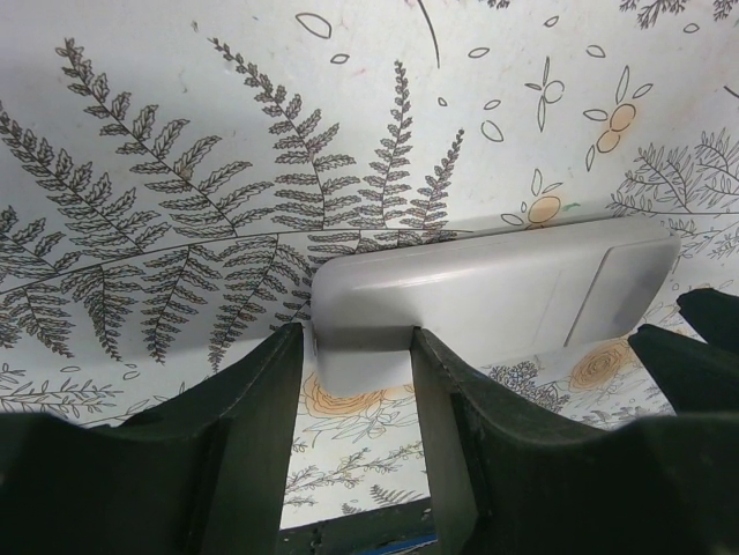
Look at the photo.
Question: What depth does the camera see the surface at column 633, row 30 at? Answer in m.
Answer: 0.127 meters.

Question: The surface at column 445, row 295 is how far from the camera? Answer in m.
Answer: 0.142 meters.

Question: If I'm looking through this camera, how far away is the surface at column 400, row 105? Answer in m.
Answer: 0.118 meters.

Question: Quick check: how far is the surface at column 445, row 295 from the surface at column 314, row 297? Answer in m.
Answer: 0.041 meters.

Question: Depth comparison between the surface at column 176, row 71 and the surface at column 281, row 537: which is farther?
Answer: The surface at column 281, row 537.

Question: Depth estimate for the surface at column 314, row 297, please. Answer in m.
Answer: 0.135 meters.

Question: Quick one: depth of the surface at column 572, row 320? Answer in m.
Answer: 0.172 meters.

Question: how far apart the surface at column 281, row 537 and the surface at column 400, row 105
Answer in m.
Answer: 0.238 meters.

